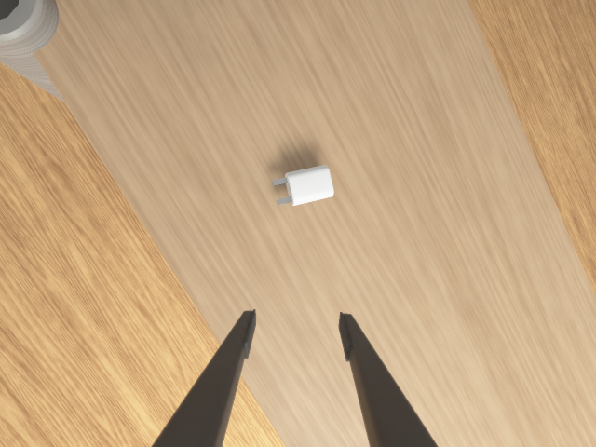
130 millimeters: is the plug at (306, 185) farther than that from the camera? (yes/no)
yes

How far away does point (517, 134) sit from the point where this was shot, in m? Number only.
0.331

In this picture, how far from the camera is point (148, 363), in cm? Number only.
91.5

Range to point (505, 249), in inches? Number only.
12.9

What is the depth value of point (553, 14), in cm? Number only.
130.3

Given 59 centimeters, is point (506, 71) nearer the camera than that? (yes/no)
no

